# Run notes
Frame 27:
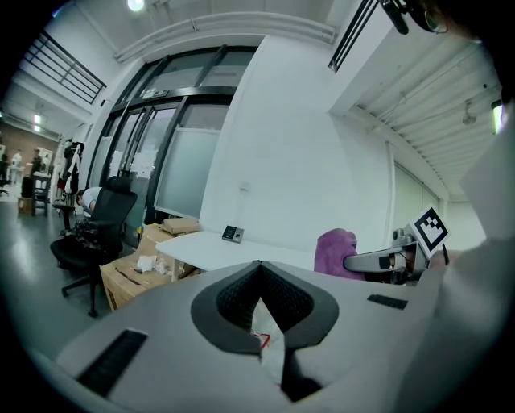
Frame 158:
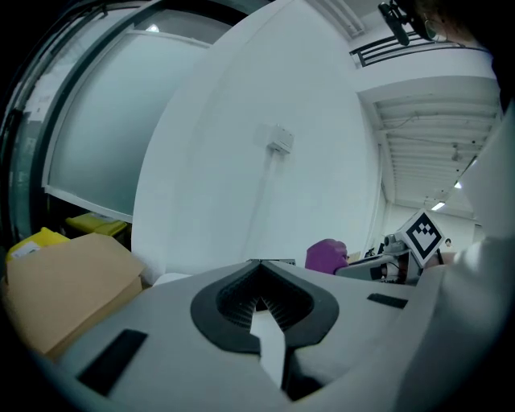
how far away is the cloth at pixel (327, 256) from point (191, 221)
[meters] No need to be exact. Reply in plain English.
Around 0.34 m, point to point.

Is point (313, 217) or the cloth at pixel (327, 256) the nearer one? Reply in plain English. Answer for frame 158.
I'd say the cloth at pixel (327, 256).

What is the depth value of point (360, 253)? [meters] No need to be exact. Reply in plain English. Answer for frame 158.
I'd say 1.18 m.

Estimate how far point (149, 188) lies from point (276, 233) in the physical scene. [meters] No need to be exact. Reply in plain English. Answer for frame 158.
0.44 m or so.

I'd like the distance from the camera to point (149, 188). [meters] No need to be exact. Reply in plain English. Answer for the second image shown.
About 0.23 m.

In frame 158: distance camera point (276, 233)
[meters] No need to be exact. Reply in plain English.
Its depth is about 0.47 m.

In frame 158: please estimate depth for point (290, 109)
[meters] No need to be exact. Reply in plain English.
Approximately 0.42 m.

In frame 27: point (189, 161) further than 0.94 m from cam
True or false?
True.

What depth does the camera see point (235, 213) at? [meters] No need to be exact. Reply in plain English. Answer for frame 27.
Around 1.15 m.

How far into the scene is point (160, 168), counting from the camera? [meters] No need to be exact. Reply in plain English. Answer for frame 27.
Roughly 1.41 m from the viewpoint.

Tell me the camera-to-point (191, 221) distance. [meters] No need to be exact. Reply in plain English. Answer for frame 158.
Estimated at 0.31 m.

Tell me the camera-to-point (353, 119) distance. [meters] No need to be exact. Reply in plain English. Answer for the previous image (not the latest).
Estimated at 1.22 m.

